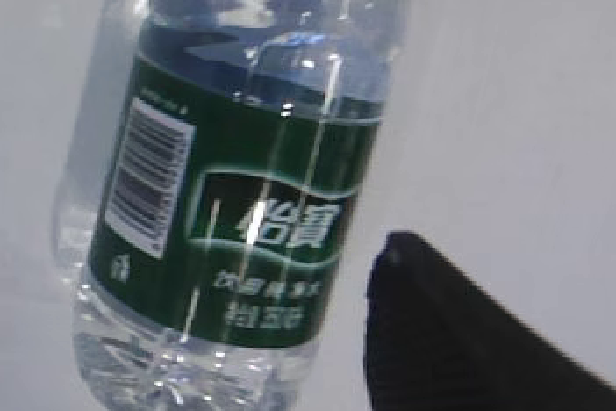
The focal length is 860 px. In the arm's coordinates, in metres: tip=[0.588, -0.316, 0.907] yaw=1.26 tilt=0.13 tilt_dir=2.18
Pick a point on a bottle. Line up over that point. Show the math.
Bottle: pixel (271, 34)
Spot straight below the gripper: (144, 85)
Offset right in the picture: about 0.026 m
Offset up in the picture: about 0.015 m
Picture right, in the arm's axes = (cos(yaw), sin(yaw)) = (cos(1.26), sin(1.26)) = (0.306, 0.952)
Picture up, in the arm's axes = (-sin(yaw), cos(yaw)) = (-0.952, 0.306)
Move = offset right * picture right + offset up * picture up = 0.026 * (0.306, 0.952) + 0.015 * (-0.952, 0.306) = (-0.006, 0.029) m
Target = tip + move = (0.588, -0.316) + (-0.006, 0.029) = (0.582, -0.287) m
Length of the move = sqrt((-0.006)^2 + 0.029^2) = 0.030 m
Lined up to begin with (within 0.02 m)? 0.030 >= 0.02, so no
